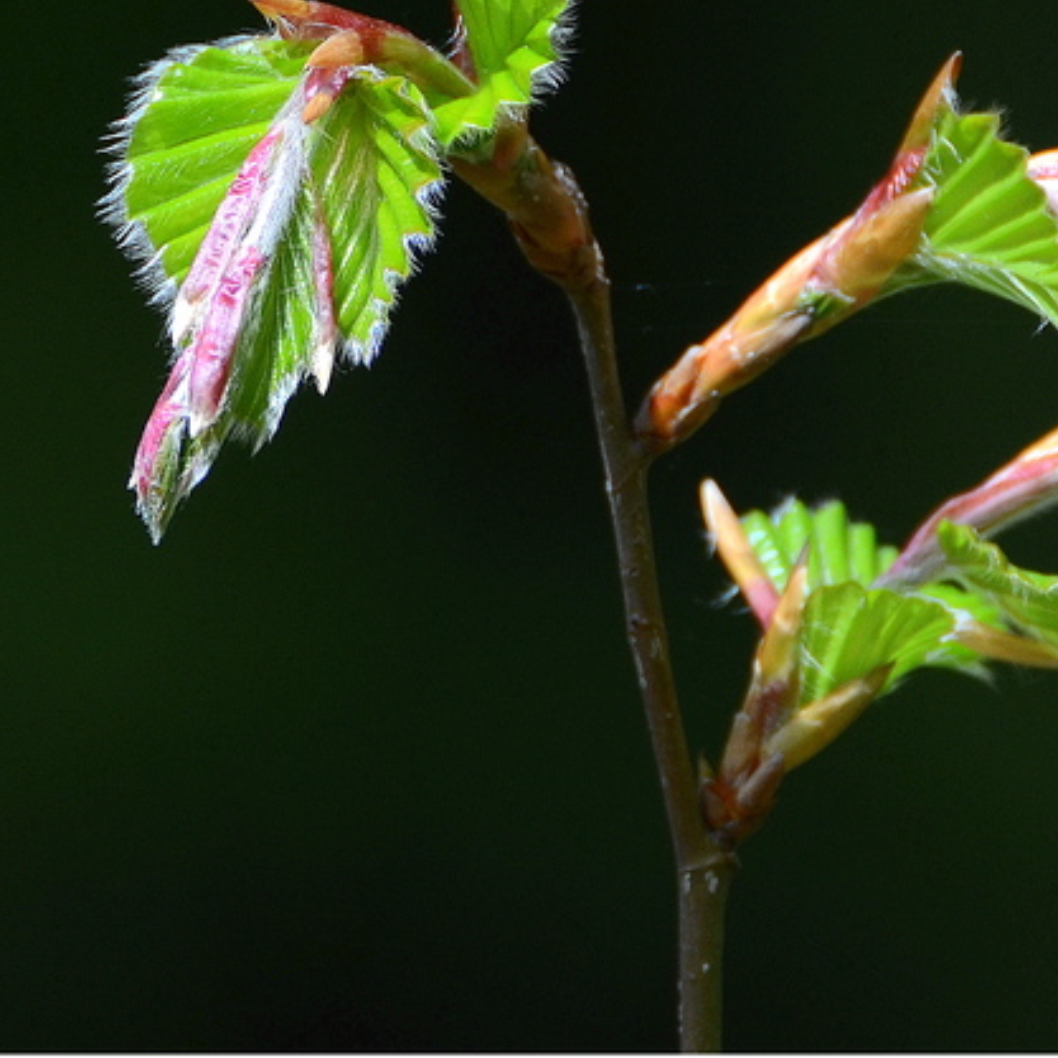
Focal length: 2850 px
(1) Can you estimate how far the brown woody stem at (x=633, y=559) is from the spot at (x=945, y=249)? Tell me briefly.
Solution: Approximately 2 centimeters.
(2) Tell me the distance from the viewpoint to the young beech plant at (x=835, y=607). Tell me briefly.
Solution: Roughly 15 centimeters from the viewpoint.
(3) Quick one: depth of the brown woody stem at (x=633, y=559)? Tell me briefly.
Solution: The camera is 14 centimeters from the brown woody stem at (x=633, y=559).
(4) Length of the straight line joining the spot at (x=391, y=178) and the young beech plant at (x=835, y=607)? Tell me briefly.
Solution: Approximately 3 centimeters.
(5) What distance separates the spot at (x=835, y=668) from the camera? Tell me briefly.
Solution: It's about 15 centimeters away.
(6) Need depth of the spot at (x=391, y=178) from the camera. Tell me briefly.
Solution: Looks like 13 centimeters.
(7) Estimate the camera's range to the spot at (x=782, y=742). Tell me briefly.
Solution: Depth: 15 centimeters.
